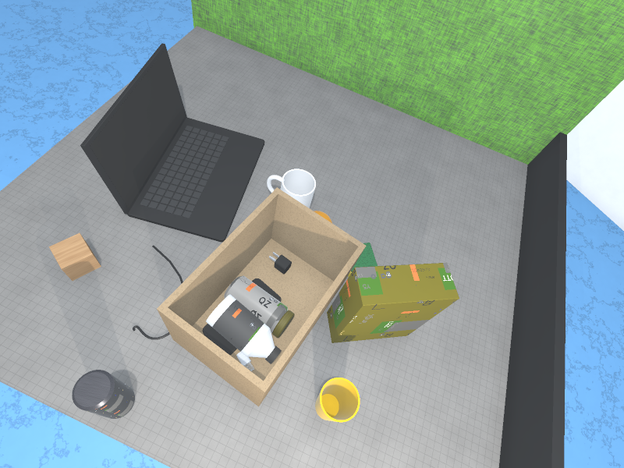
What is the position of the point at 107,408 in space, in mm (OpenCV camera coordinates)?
(-292, 248, 527)

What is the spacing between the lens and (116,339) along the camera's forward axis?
0.673 meters

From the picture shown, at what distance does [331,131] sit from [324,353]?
2.033 feet

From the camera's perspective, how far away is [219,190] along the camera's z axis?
0.865 meters

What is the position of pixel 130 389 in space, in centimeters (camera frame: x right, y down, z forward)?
(-30.1, 25.8, 61.3)

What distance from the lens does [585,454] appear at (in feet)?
5.047

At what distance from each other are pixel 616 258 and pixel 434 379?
2068mm

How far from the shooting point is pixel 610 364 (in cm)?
177.4

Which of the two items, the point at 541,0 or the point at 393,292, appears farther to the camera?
the point at 541,0

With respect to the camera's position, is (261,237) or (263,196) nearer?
(261,237)

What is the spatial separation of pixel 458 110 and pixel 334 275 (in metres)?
0.654

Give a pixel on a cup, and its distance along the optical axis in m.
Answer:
(338, 400), 0.679 m

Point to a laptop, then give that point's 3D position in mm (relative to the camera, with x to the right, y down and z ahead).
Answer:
[171,157], at (-339, -185, 891)

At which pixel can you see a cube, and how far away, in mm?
(75, 257), 682 mm

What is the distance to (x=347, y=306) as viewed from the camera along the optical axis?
2.068 feet

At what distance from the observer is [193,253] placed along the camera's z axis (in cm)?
78.5

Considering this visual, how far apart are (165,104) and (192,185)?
196mm

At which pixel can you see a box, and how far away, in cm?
(389,301), 56.7 cm

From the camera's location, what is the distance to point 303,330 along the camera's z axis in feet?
1.863

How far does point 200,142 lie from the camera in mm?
929

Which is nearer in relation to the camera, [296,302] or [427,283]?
[427,283]
